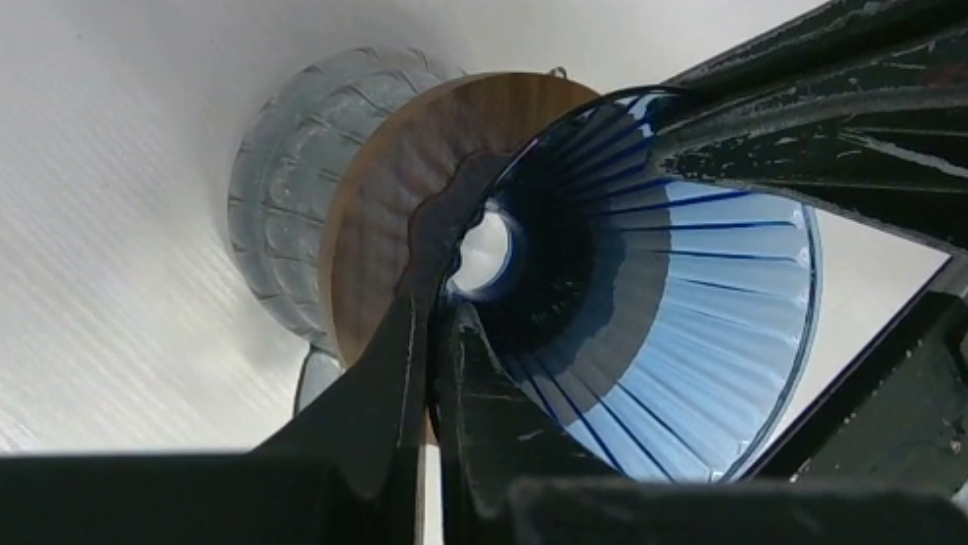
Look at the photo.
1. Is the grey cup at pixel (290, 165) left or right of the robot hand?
Hmm, left.
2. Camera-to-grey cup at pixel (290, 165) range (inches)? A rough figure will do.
Looks like 10 inches.
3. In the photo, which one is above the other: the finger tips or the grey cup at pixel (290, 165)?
The grey cup at pixel (290, 165) appears above the finger tips in the photo.
